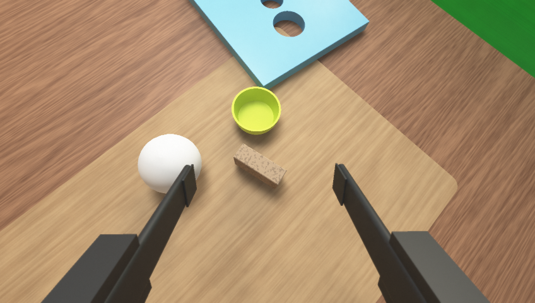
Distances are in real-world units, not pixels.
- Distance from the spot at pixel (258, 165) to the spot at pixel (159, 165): 10.3 centimetres
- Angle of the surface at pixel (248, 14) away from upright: 90°
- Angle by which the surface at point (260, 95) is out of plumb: 12°
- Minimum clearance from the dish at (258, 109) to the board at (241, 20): 0.9 centimetres
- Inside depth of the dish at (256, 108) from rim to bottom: 2.4 centimetres
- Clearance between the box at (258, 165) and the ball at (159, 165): 3.7 centimetres
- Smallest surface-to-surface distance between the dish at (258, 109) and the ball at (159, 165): 5.8 centimetres
